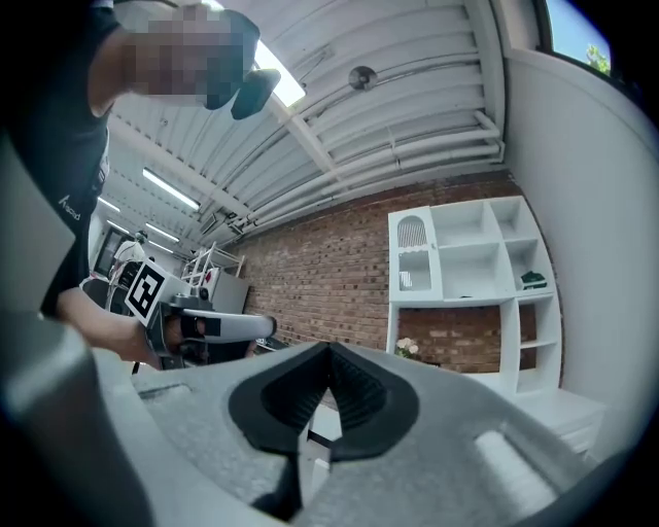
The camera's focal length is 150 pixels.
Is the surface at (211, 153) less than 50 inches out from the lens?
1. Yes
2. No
2.
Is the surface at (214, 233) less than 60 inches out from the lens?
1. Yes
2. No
2.
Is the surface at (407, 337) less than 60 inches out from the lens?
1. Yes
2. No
1.
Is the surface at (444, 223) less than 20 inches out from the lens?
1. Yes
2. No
2.
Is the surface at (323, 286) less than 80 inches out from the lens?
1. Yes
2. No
1.
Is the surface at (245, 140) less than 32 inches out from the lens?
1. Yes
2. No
2.
